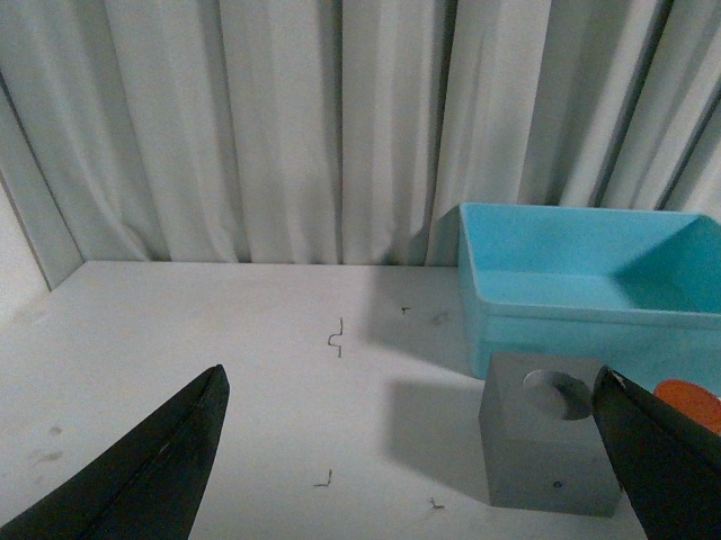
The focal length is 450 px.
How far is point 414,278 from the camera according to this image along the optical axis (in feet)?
2.09

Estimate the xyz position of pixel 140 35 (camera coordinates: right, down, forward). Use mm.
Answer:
(-242, -266, 490)

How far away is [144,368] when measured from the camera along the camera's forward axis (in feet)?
1.59

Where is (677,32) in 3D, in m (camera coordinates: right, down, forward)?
(0.342, -0.263, 0.480)

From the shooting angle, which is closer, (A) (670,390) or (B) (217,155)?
(A) (670,390)

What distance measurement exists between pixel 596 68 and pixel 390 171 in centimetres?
26.4

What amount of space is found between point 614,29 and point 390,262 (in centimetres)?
38.6

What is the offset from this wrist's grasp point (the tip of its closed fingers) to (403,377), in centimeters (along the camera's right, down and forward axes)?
(3.7, 8.4, 37.1)

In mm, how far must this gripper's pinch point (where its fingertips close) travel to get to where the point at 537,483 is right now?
287

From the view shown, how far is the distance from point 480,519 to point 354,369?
19.3cm

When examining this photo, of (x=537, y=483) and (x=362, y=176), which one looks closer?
(x=537, y=483)

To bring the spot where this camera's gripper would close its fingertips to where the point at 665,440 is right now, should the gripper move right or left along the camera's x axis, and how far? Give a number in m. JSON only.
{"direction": "right", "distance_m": 0.045}

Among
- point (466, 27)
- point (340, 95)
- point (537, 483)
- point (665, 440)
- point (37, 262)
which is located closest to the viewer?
point (665, 440)

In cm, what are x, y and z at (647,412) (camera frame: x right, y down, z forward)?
(5.3, 2.5, 8.3)

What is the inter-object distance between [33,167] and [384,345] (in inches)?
19.91

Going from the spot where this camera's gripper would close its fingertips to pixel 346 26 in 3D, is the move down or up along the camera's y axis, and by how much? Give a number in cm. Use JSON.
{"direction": "up", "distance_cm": 29.4}

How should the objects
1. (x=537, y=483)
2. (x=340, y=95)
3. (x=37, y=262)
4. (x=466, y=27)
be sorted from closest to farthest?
1. (x=537, y=483)
2. (x=466, y=27)
3. (x=340, y=95)
4. (x=37, y=262)

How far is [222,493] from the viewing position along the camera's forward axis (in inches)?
14.22

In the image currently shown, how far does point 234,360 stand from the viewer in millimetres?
497

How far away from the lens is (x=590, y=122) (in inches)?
21.18

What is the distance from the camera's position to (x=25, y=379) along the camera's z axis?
471 mm

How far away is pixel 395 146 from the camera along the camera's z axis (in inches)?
22.02

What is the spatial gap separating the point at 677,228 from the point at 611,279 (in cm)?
10.3

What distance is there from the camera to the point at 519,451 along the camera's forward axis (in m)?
0.31

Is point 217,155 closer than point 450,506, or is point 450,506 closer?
point 450,506

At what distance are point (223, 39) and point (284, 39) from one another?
69mm

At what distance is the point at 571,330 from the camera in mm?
411
